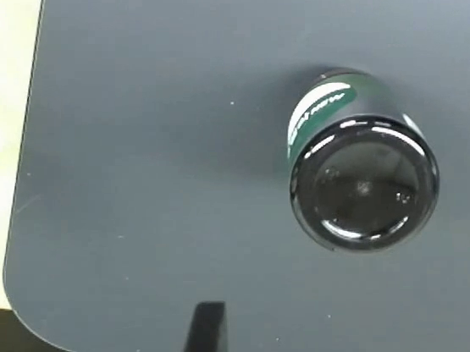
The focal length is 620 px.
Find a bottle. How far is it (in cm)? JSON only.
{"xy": [362, 162], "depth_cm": 25.4}
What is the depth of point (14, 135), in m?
1.138
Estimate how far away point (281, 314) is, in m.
0.437
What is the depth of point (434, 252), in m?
0.413
